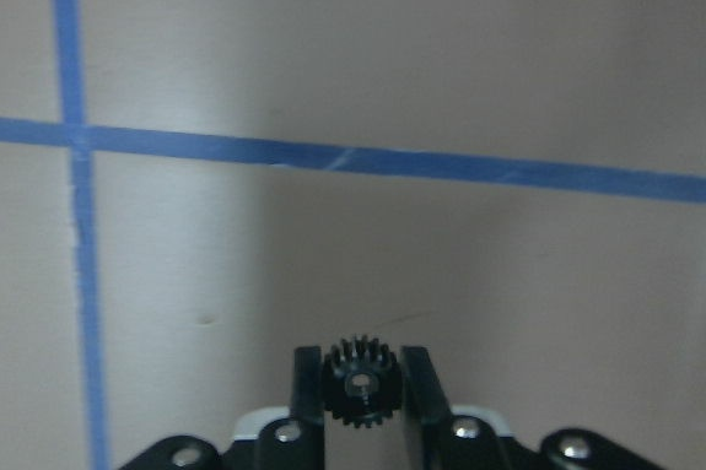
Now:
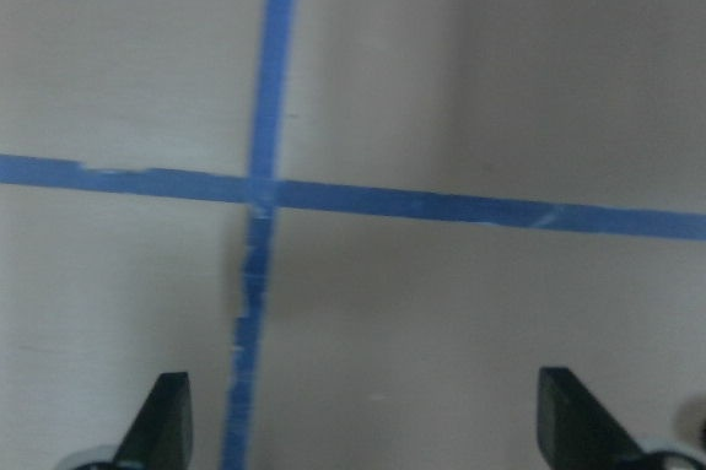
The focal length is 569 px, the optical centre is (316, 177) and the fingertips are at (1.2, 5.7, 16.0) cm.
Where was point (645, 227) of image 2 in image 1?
[438, 170]
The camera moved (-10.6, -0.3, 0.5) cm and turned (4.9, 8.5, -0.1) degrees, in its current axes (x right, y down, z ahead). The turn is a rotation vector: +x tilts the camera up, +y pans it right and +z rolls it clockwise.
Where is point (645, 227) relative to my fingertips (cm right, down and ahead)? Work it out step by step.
In image 1: (438, 170)
Lens distortion: small
Corrected for the turn = (438, 170) rotated by (-4.9, -8.5, 0.1) degrees = (352, 219)
Disparity in x = 352 - 645 = -293 px
Pixels from centre = 352 - 316 = 36 px
Depth = (focal length × move right - pixels from centre × move ahead) / disparity = (569 × (-10.6) - 36 × 0.5) / (-293) = (-6031.4 - 18) / (-293) = -6049.4 / (-293) = 20.6 cm
Right of the camera = (x - centre x) × depth / focal length = (645 - 316) × 20.6 / 569 = 11.9 cm
Down from the camera = (y - centre y) × depth / focal length = (227 - 177) × 20.6 / 569 = 1.8 cm
Offset = (right, down, depth) - fingertips = (11.9, 1.8, 20.6) - (1.2, 5.7, 16.0) = (10.7, -3.9, 4.6) cm
Between the fingers? no
